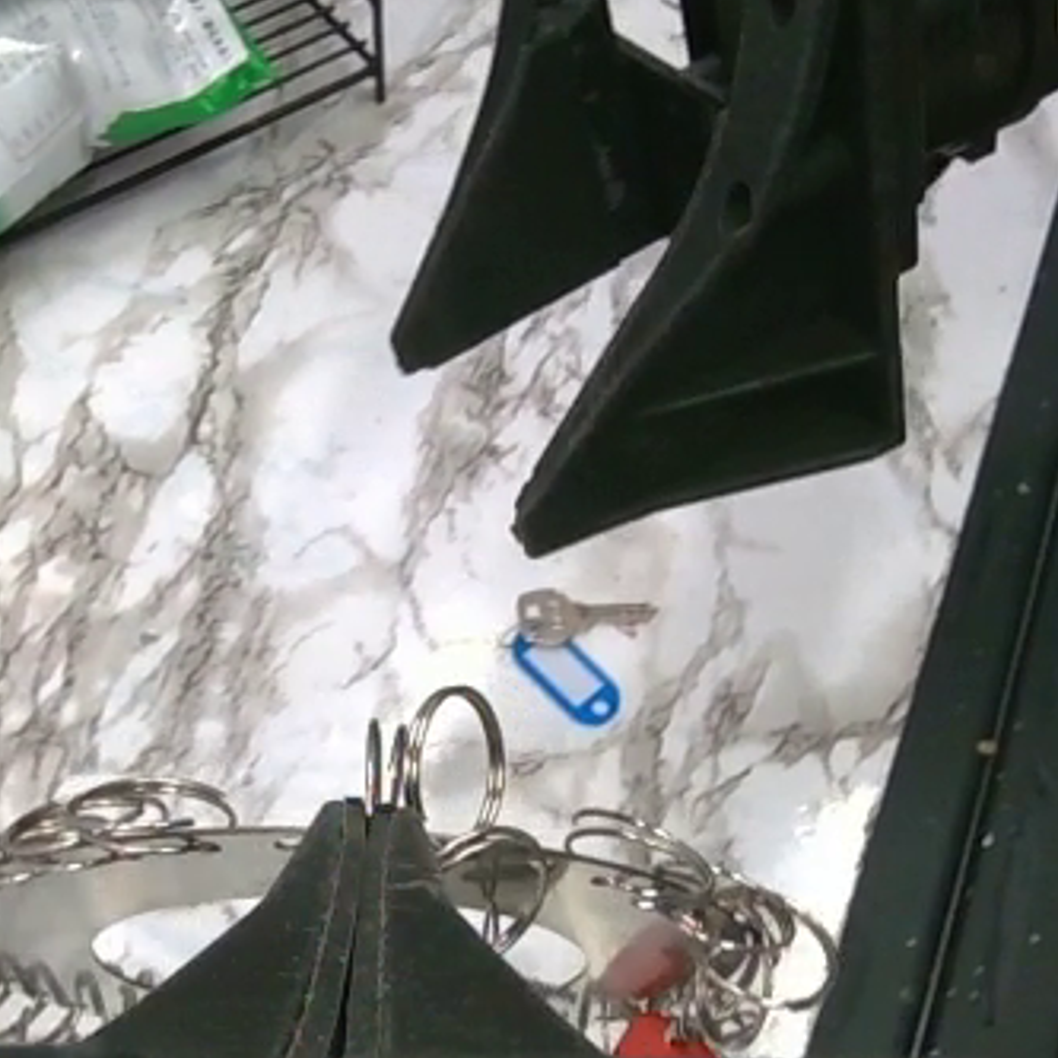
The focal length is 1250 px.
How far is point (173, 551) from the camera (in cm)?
49.0
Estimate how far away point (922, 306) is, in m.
0.550
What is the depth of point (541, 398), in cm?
52.4
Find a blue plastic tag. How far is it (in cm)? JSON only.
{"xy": [567, 675], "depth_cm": 47.0}
